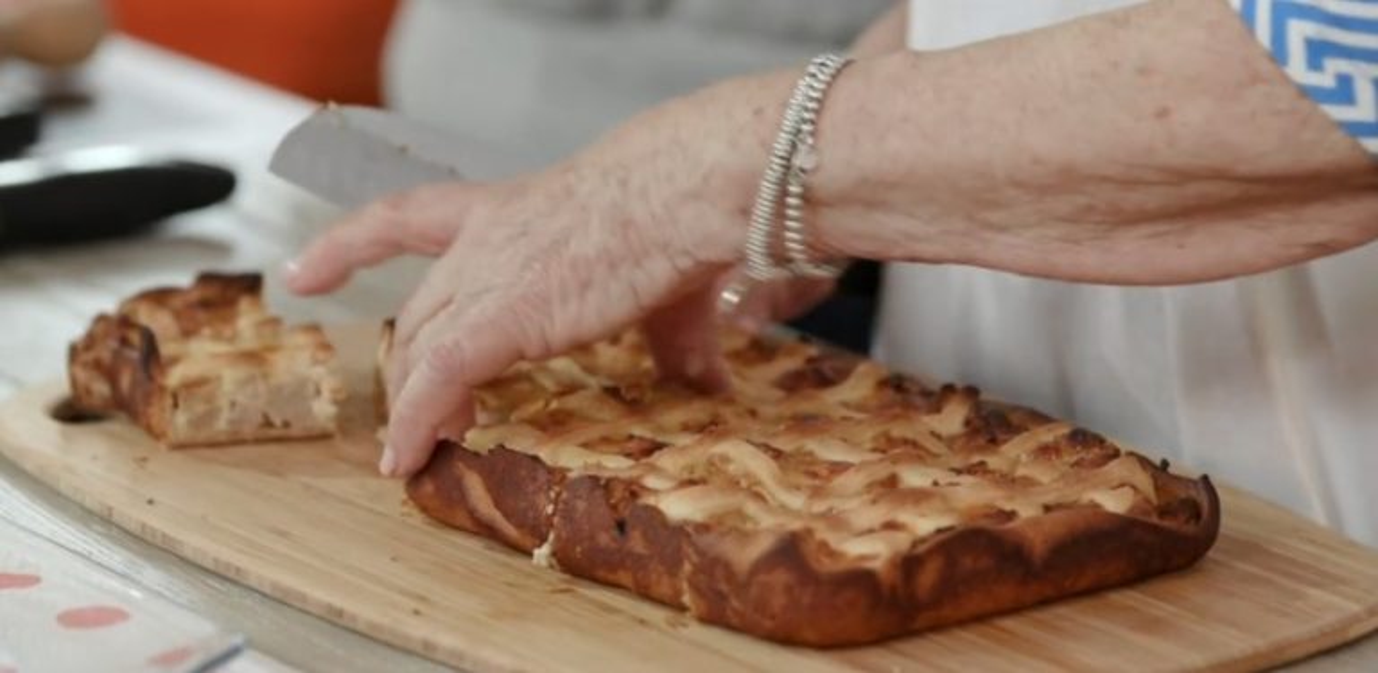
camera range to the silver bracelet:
1.142 m
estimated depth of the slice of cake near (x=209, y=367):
1.258 m
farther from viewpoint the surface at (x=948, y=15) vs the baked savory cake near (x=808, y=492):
The surface at (x=948, y=15)
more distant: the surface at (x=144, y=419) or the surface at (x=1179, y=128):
The surface at (x=144, y=419)
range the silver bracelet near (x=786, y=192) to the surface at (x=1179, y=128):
0.126 m
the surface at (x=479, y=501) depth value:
1.150 m
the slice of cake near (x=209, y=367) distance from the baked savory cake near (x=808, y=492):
0.236 m
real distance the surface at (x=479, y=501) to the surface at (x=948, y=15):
0.299 m
